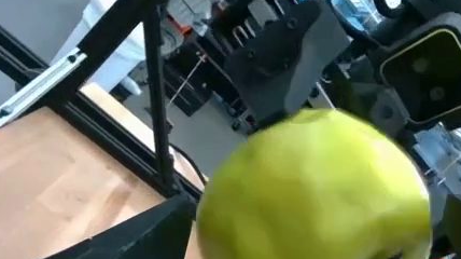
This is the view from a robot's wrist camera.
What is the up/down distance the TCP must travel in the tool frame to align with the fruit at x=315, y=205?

12 mm up

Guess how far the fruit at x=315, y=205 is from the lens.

About 88 mm

